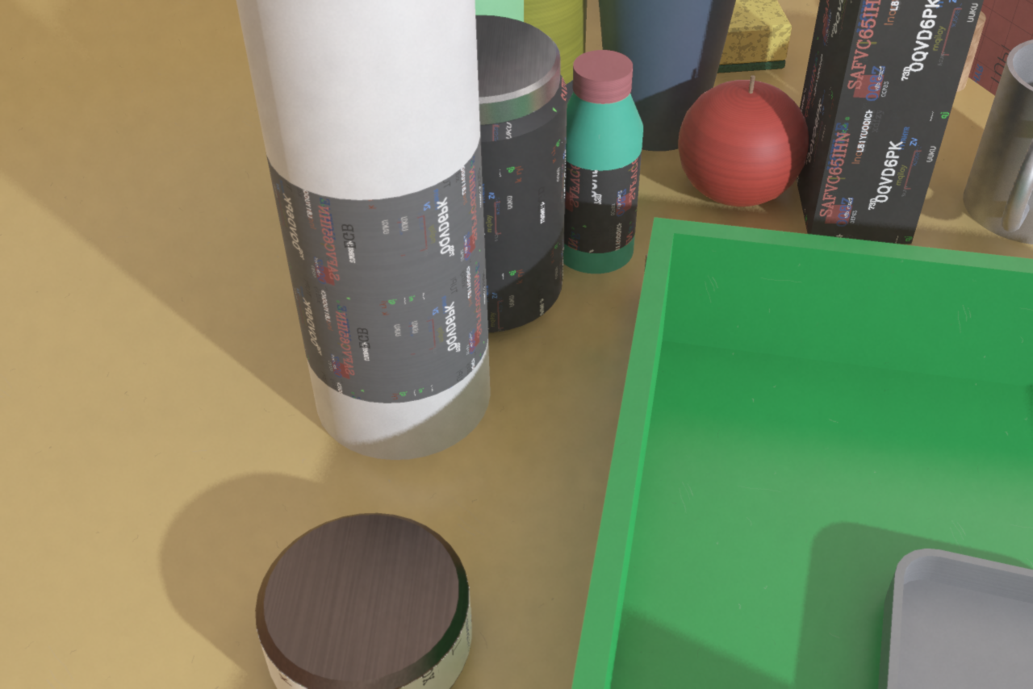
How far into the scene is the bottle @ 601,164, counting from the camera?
approx. 23.3 inches
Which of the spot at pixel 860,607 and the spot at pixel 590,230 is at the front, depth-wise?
the spot at pixel 860,607
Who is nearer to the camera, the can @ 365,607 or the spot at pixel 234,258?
the can @ 365,607
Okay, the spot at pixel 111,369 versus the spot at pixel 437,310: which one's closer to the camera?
the spot at pixel 437,310
